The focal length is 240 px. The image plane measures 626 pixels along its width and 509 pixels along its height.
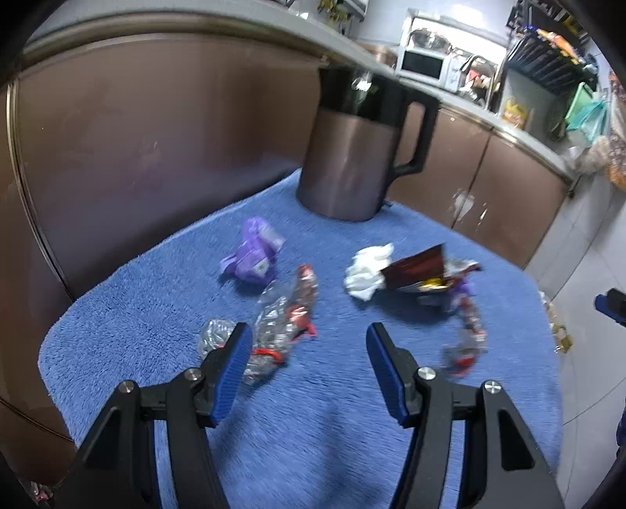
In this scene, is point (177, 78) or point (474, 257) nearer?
point (177, 78)

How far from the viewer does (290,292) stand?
0.214m

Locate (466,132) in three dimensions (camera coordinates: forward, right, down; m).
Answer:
(0.725, 0.641, -0.535)

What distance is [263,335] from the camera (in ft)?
0.601

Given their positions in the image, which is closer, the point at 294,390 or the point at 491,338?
the point at 294,390

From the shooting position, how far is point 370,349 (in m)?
0.108

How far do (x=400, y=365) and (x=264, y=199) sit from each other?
34.9 cm

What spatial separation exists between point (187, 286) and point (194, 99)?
22.9cm

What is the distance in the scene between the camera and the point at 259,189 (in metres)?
0.437

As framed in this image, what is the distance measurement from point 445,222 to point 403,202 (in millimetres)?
226

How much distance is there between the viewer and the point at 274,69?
29.3cm

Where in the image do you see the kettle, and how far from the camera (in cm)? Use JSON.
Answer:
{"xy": [352, 157], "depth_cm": 31.3}

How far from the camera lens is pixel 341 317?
226mm

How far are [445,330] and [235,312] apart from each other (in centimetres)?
22.2

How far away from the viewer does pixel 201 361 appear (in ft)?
0.541

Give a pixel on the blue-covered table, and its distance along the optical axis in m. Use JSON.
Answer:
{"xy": [325, 446], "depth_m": 0.132}

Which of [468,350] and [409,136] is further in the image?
[409,136]

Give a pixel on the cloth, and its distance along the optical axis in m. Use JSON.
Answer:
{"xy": [313, 431], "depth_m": 0.141}

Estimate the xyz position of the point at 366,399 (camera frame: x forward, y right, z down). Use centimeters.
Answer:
(16.5, 4.5, 10.9)

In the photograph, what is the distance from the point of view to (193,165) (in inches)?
11.06
